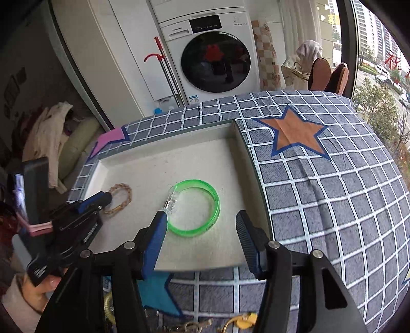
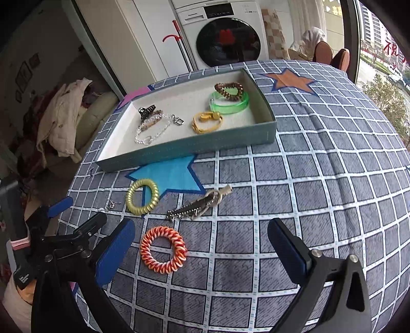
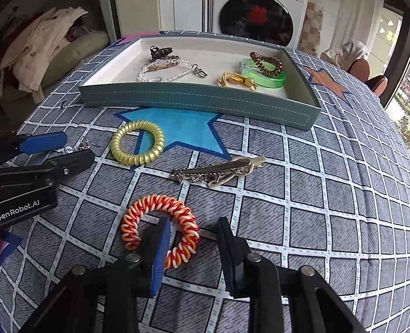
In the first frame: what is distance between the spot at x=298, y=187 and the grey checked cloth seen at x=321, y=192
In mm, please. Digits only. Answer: 34
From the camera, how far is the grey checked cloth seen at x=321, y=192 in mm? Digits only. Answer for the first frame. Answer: 160
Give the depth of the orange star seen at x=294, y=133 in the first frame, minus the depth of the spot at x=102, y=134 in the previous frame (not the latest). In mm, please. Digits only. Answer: -138
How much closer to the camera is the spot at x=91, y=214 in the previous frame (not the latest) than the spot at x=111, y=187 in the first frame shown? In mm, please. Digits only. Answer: 50
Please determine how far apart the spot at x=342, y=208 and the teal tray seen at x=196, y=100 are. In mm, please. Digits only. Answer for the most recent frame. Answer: 181
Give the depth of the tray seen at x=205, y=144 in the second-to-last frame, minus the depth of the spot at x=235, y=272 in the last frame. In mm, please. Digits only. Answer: 126
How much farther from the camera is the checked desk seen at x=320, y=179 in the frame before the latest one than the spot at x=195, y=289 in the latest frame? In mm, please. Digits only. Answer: 43
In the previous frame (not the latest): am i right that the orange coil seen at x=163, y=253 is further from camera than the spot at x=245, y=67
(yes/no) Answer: no
